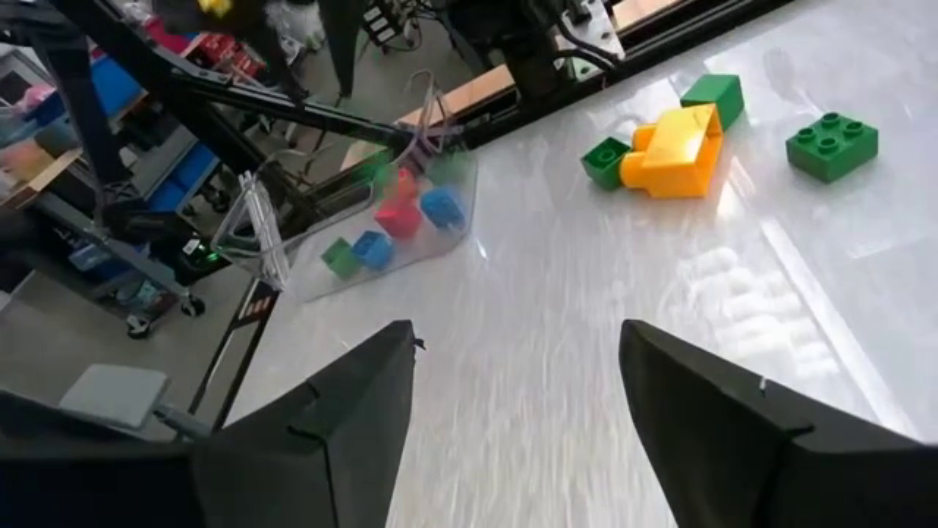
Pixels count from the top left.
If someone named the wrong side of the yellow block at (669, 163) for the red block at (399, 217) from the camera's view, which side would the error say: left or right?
Right.
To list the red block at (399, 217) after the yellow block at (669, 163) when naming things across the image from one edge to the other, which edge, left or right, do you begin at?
Right.
